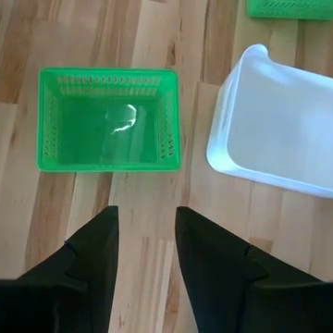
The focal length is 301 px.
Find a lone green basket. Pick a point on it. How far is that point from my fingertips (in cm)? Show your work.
Where the fingertips would meet: at (153, 221), depth ≈ 11.0 cm
Lone green basket: at (108, 120), depth ≈ 38.0 cm
Forward = object depth - fingertip depth = 38.0 - 11.0 = 27.0 cm
Right of the fingertips ≈ -3.1 cm
Down from the fingertips ≈ -8.0 cm
Distance = √(forward² + right² + down²) = √(27.0² + (-3.1)² + (-8.0)²) = 28.3 cm
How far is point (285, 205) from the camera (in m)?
0.38
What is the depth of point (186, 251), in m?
0.09
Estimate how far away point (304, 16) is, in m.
0.41
